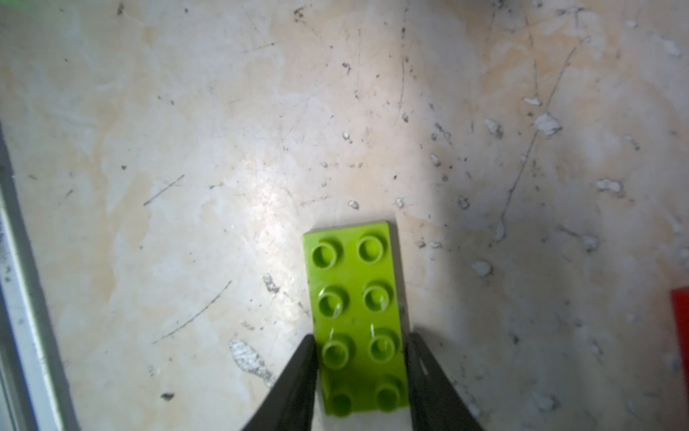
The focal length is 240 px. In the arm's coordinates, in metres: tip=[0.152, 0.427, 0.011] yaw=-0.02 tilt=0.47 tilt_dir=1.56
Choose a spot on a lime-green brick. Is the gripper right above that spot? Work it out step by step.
Lime-green brick: pixel (350, 271)
Spot straight below the gripper: (356, 347)
Error right in the image ≈ -0.003 m
Error up in the image ≈ 0.030 m
Image right, in the arm's axes = (cos(yaw), sin(yaw)) = (cos(-0.02), sin(-0.02)) = (1.000, -0.020)
Image up, in the arm's axes = (-sin(yaw), cos(yaw)) = (0.020, 1.000)
Move = error right × image right + error up × image up = -0.003 × (1.000, -0.020) + 0.030 × (0.020, 1.000) = (-0.002, 0.030) m
Goal = tip + move = (0.152, 0.427) + (-0.002, 0.030) = (0.150, 0.457) m
Length of the move = √((-0.002)² + 0.030²) = 0.030 m
Lined up (within 0.02 m)? 0.030 ≥ 0.02, so no
